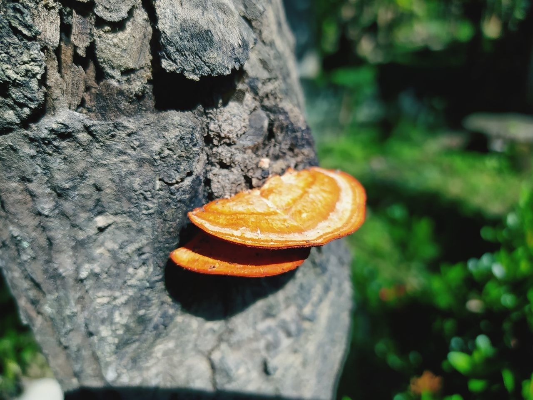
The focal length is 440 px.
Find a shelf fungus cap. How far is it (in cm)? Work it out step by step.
Location: (289, 210)
Endpoints: (193, 223), (365, 199)
Span in the image = √((365 - 193)² + (223 - 199)²) = 174 px
True span ≈ 6.0 cm
Depth = focal length · true span / span in the image = 440 · 6.0 / 174 = 15.2 cm
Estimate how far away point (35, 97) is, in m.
0.134
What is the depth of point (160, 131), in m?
0.151
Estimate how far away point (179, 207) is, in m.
0.165
